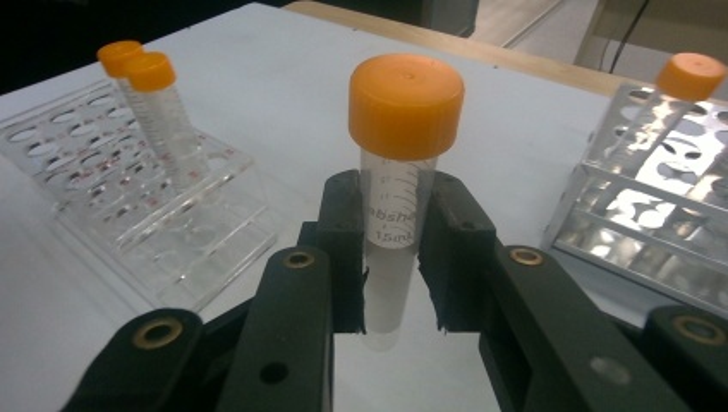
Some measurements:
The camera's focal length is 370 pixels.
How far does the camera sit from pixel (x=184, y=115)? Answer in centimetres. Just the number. 19.8
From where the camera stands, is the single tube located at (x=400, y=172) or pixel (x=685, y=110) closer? single tube located at (x=400, y=172)
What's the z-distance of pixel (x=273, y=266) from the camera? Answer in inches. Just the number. 2.7
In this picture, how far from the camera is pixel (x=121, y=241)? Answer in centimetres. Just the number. 16.3
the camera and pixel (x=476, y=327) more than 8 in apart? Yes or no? No
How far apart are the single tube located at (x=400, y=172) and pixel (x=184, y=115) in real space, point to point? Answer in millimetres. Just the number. 172
